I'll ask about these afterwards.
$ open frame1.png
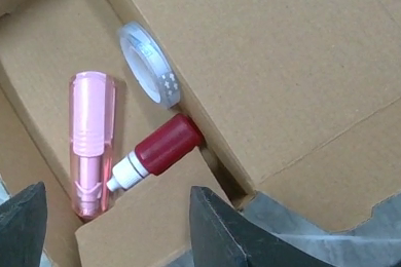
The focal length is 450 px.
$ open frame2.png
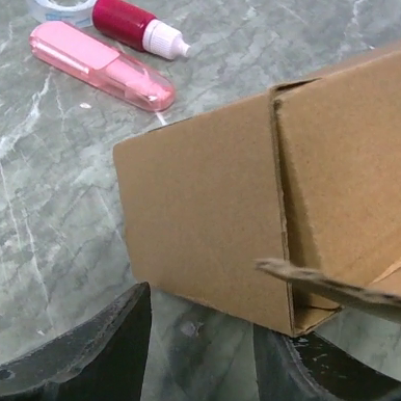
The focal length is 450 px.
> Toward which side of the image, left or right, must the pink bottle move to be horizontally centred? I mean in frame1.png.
right
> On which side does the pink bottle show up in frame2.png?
left
